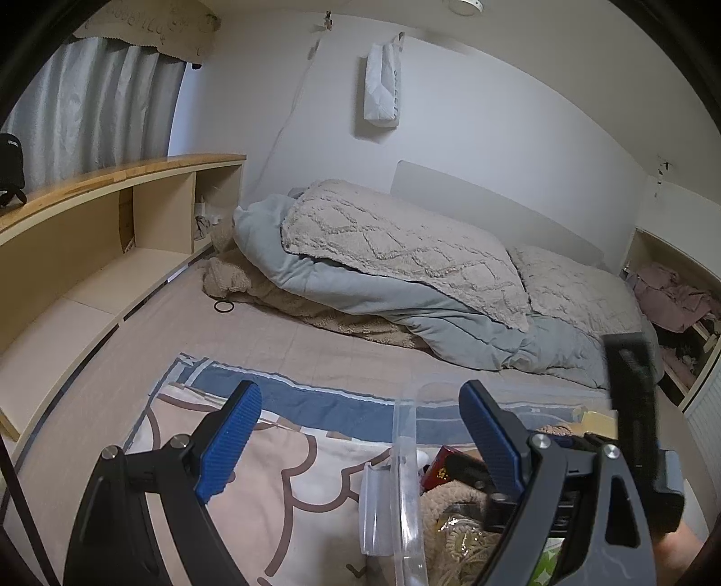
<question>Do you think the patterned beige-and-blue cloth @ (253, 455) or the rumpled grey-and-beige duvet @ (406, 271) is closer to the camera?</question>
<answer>The patterned beige-and-blue cloth is nearer the lens.</answer>
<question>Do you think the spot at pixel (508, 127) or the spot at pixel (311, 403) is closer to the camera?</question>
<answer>The spot at pixel (311, 403) is nearer the lens.</answer>
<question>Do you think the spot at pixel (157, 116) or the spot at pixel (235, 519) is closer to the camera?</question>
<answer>The spot at pixel (235, 519) is nearer the lens.</answer>
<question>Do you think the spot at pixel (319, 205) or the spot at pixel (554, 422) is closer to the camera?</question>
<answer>The spot at pixel (554, 422) is nearer the lens.</answer>
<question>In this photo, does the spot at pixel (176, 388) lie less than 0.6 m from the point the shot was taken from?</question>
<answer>Yes</answer>
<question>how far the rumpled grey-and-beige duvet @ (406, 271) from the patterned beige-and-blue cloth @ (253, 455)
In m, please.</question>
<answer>Roughly 0.492 m in a straight line.</answer>
